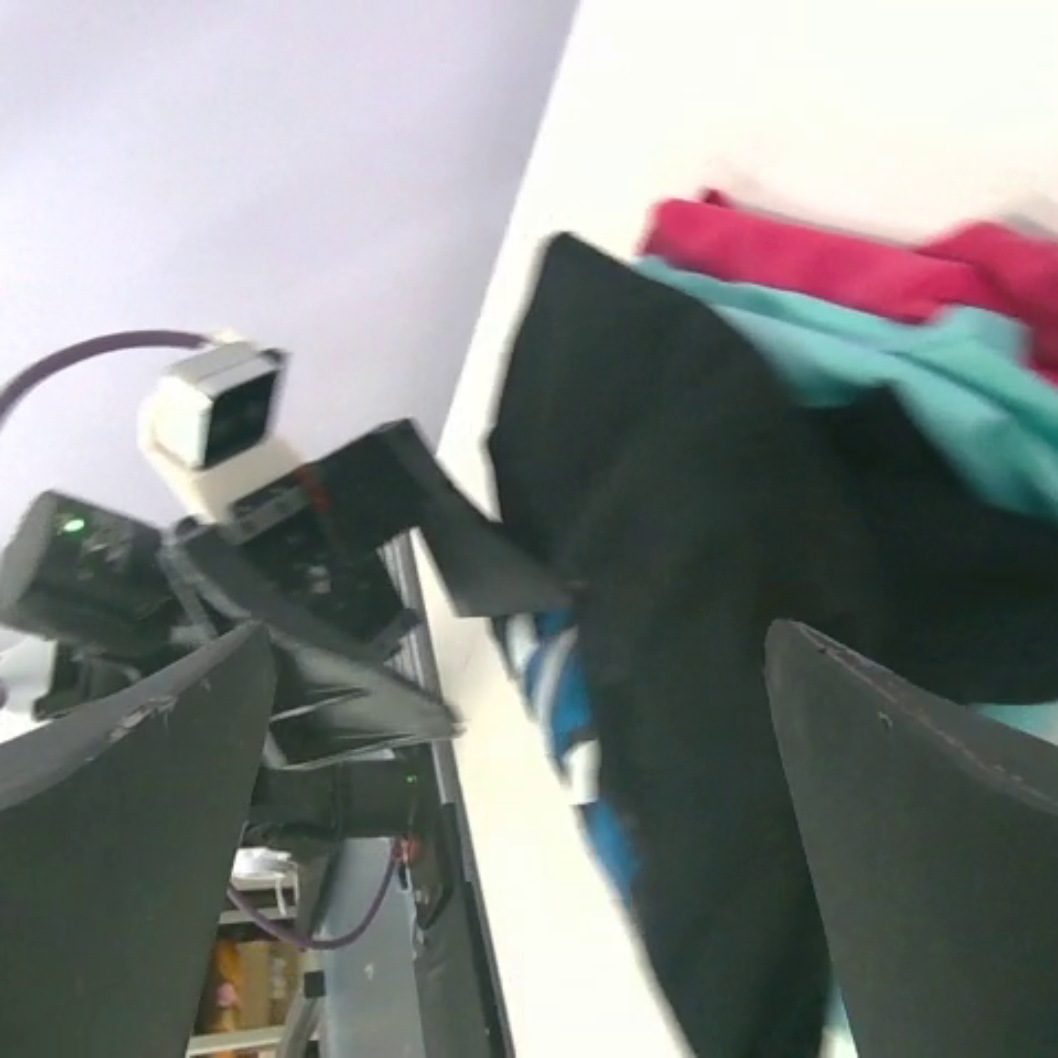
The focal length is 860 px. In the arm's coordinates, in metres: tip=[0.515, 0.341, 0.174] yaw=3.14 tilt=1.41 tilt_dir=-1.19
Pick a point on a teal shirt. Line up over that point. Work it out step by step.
Teal shirt: pixel (1032, 450)
Where the gripper would land: (1013, 668)
Offset right in the image ≈ 0.015 m
Offset up in the image ≈ 0.049 m
Image right, in the arm's axes = (cos(yaw), sin(yaw)) = (cos(3.14), sin(3.14)) = (-1.000, 0.002)
Image up, in the arm's axes = (-sin(yaw), cos(yaw)) = (-0.002, -1.000)
Move = offset right × image right + offset up × image up = 0.015 × (-1.000, 0.002) + 0.049 × (-0.002, -1.000) = (-0.015, -0.049) m
Goal = tip + move = (0.515, 0.341) + (-0.015, -0.049) = (0.500, 0.292) m
Distance to move = √((-0.015)² + (-0.049)²) = 0.051 m
Lined up to begin with (within 0.02 m)? 0.051 ≥ 0.02, so no
